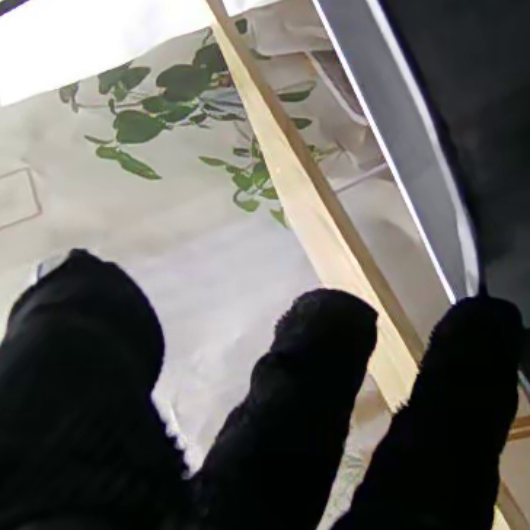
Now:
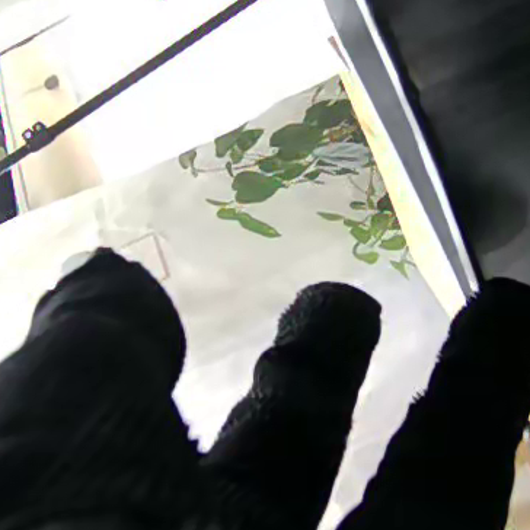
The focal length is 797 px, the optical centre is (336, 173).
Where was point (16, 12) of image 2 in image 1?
out of view
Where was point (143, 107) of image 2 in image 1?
[30, 32]
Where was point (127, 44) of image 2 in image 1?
out of view
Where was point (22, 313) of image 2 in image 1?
out of view
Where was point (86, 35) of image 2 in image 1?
out of view
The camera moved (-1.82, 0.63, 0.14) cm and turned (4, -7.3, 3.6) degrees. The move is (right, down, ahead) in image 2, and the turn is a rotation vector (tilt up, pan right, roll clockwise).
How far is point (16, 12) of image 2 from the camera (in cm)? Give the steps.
Match in image 1: out of view, so can't triangulate
Estimated depth ≈ 161.8 cm
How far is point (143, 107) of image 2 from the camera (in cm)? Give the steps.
Match in image 1: (30, 32)
Lens distortion: small
Corrected for the turn = (30, 32) rotated by (-4, 7.3, -3.6) degrees = (138, 109)
Shift in x = 138 - 143 = -5 px, too small to triangulate
Estimated depth ≈ 263.3 cm
